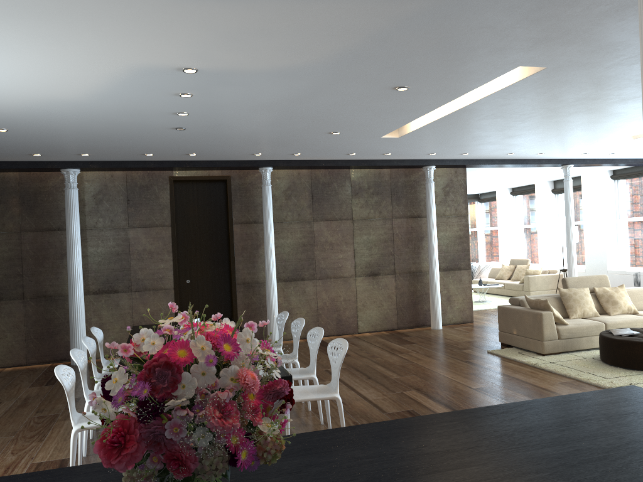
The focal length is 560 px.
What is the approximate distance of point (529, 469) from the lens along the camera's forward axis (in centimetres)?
165

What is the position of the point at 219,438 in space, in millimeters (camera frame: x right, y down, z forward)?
(-259, 502, 1415)

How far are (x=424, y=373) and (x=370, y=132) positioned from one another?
10.0ft

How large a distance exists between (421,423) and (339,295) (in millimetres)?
7591

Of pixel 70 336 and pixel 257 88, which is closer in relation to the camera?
pixel 257 88

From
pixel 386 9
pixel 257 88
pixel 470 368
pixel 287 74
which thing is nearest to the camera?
pixel 386 9

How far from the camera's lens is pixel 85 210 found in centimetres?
856

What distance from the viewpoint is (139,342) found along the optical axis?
1507 millimetres

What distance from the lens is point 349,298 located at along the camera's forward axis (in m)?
9.73

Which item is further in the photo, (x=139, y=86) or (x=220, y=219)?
(x=220, y=219)

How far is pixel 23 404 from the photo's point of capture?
6.16 metres

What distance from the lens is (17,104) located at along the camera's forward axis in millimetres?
4977

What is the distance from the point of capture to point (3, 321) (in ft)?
27.0

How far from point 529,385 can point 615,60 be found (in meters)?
3.35

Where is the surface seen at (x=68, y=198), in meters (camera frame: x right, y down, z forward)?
(-3.73, -0.63, 8.22)

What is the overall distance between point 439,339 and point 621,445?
7.17 m

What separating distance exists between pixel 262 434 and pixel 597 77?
189 inches

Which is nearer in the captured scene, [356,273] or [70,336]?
[70,336]

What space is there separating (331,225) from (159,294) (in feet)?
10.1

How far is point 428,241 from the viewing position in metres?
9.92

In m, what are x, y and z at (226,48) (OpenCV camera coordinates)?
(-0.65, -1.32, 3.81)

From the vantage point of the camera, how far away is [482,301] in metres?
13.5

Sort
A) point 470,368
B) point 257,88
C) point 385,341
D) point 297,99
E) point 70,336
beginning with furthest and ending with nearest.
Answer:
point 385,341, point 70,336, point 470,368, point 297,99, point 257,88
